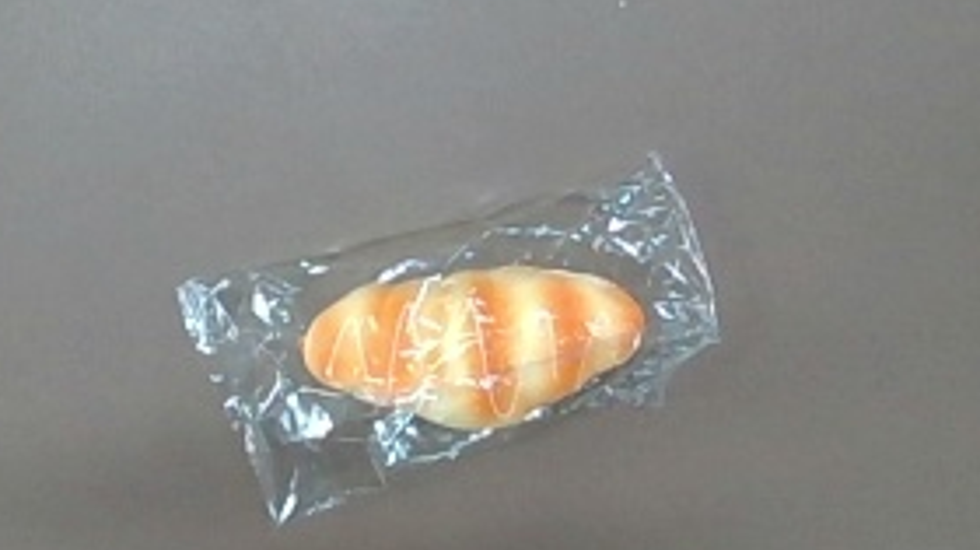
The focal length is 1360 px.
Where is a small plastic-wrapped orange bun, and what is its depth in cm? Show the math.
Location: (463, 341)
Edges: (313, 375), (646, 327)
Size in the image = √((646 − 313)² + (375 − 327)²) = 336 px
Actual size ≈ 13.1 cm
Depth = focal length × actual size ÷ size in the image = 1360 × 13.1 ÷ 336 = 53.0 cm
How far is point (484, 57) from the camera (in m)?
0.534
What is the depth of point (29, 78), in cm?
53.3
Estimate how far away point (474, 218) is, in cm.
54.1
